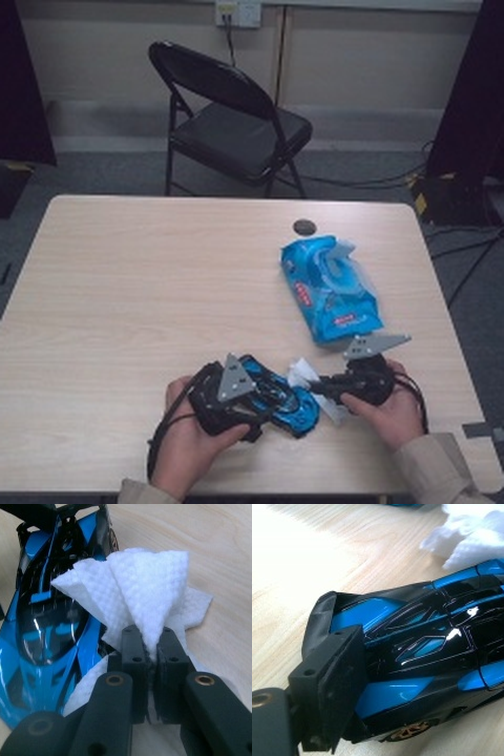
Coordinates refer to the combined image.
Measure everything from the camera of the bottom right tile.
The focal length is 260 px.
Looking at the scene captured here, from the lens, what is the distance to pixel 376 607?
0.329 feet

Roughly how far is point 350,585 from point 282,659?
0.058 meters

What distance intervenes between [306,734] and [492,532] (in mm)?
120

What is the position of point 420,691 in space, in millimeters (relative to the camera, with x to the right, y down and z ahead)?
(14, 20, 83)

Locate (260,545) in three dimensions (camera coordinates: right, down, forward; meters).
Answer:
(-0.085, -0.063, 0.207)

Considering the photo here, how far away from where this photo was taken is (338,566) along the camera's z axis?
0.178m

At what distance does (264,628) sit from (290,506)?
4.97 inches

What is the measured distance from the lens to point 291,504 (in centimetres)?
23.3

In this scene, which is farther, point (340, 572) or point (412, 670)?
point (340, 572)

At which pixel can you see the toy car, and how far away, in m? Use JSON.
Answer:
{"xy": [460, 655], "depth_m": 0.094}

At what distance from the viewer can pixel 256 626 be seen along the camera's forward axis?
16.2cm

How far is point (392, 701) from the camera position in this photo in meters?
0.083

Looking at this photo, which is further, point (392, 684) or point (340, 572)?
point (340, 572)

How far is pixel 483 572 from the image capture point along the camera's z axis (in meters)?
0.113

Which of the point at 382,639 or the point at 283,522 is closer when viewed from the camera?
the point at 382,639

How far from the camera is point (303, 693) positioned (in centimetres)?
6.5

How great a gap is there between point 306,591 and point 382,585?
0.156ft

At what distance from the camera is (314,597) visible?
167mm
